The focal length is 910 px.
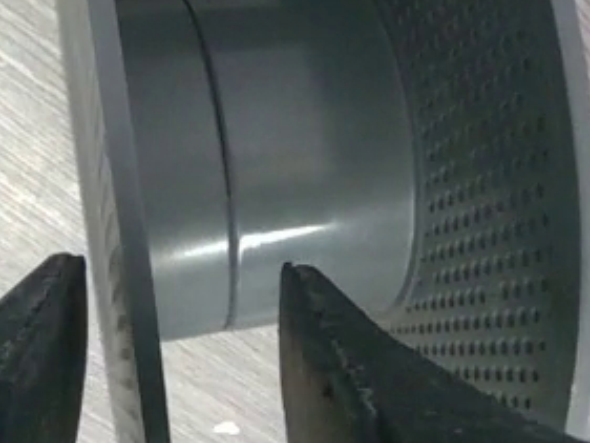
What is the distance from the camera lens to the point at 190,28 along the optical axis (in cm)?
18.5

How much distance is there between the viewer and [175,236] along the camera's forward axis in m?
0.18

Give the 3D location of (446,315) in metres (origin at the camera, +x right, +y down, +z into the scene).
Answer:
(0.029, 0.019, 0.186)

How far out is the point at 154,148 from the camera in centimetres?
17.6

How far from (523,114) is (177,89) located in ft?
0.22

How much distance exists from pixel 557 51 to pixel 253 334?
0.867 ft

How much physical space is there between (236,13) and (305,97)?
24 mm

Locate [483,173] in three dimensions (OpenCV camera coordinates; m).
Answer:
(0.033, -0.009, 0.164)

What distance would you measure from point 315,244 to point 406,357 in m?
0.09

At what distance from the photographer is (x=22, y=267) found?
33.4cm

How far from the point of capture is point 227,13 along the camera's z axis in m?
0.19

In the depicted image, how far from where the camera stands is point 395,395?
0.09m

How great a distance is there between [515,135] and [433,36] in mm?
30

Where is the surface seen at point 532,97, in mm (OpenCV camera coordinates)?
(37, -20, 147)

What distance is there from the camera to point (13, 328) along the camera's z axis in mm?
111

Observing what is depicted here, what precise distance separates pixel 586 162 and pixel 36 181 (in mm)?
223

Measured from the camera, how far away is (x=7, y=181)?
313 mm

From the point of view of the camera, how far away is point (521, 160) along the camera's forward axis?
0.15 metres
